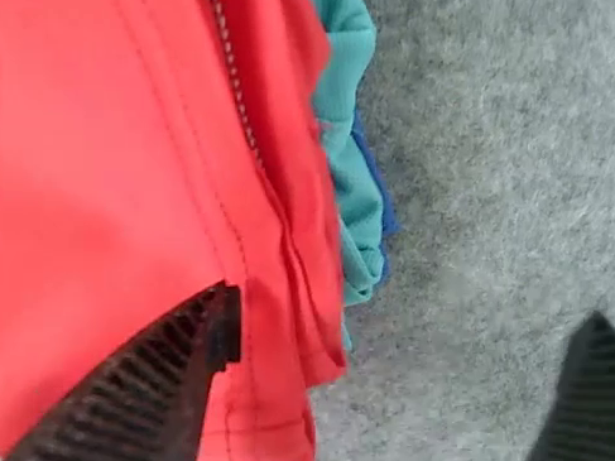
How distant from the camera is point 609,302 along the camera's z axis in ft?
0.685

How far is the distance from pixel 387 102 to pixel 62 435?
0.137 metres

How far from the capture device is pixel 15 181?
140 mm

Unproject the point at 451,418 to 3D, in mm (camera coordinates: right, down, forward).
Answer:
(53, 69, 215)

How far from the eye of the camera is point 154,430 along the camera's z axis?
8.9 centimetres

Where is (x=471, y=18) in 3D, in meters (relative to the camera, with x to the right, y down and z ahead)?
(0.050, -0.065, 0.179)

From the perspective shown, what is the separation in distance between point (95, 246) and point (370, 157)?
0.086m

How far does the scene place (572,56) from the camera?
0.607 ft

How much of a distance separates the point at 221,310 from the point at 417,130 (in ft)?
0.321

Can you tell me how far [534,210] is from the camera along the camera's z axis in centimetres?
19.7

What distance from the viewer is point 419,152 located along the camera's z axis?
18.8 centimetres

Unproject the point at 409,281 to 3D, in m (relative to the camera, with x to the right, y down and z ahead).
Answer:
(0.035, 0.017, 0.200)

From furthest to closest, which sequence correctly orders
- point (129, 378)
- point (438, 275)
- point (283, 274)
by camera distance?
1. point (438, 275)
2. point (283, 274)
3. point (129, 378)

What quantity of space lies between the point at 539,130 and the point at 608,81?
26 millimetres

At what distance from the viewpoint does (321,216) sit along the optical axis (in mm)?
126

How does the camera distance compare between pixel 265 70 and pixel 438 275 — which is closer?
pixel 265 70

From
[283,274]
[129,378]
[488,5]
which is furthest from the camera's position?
[488,5]

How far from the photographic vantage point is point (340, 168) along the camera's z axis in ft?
0.487

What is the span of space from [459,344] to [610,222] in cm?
6.5

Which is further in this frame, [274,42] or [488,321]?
[488,321]

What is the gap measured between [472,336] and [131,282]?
0.123 meters

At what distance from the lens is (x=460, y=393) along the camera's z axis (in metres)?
0.213

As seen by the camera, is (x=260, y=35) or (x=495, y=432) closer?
(x=260, y=35)
